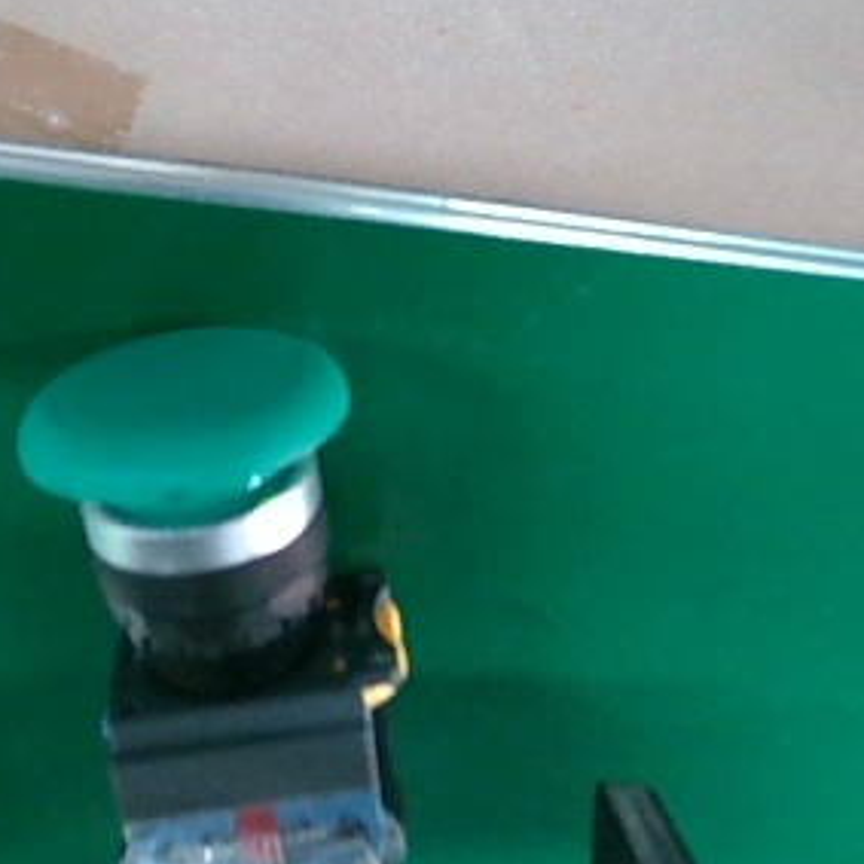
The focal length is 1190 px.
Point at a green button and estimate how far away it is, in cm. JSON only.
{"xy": [166, 425], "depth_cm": 14.3}
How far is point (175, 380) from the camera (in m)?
0.15
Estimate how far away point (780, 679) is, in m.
0.17
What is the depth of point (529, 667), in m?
0.17
